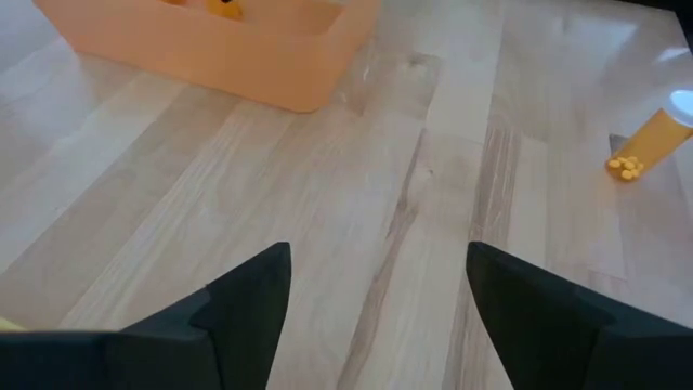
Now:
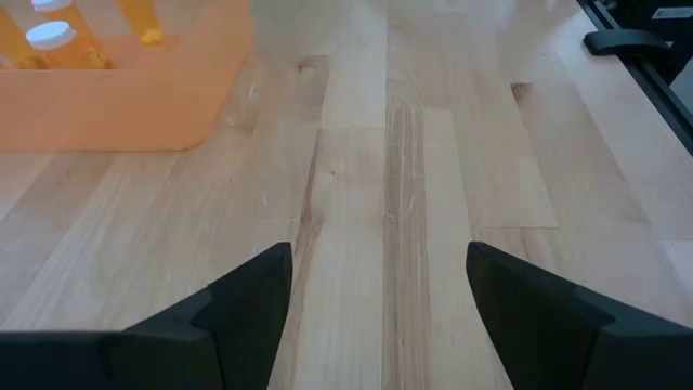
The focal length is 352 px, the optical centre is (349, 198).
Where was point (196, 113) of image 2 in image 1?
[322, 84]
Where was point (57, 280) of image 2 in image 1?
[185, 197]
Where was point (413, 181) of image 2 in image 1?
[501, 200]
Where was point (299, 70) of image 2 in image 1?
[411, 66]
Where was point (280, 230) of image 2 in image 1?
[379, 210]
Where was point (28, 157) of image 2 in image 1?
[164, 81]
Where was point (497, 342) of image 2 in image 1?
on the gripper
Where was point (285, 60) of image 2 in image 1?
[400, 51]
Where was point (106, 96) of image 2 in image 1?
[257, 51]
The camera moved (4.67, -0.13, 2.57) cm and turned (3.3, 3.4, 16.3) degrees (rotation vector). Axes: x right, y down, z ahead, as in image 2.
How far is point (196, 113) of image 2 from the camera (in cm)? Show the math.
Match in image 1: (322, 84)
Lens distortion: small
Corrected for the turn = (322, 84) rotated by (-3.3, -3.4, -16.3) degrees = (274, 120)
Disparity in x = 274 - 196 = 78 px
Pixels from centre = 274 - 349 = -75 px
Depth = (focal length * move right - pixels from centre * move ahead) / disparity = (352 * 4.67 - (-75) * 2.57) / 78 = (1643.84 - (-192.75)) / 78 = 1836.59 / 78 = 23.5 cm
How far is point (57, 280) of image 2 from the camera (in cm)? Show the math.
Match in image 1: (185, 197)
Lens distortion: small
Corrected for the turn = (185, 197) rotated by (-3.3, -3.4, -16.3) degrees = (168, 268)
Disparity in x = 168 - 57 = 111 px
Pixels from centre = 168 - 349 = -181 px
Depth = (focal length * move right - pixels from centre * move ahead) / disparity = (352 * 4.67 - (-181) * 2.57) / 111 = (1643.84 - (-465.17)) / 111 = 2109.01 / 111 = 19.0 cm
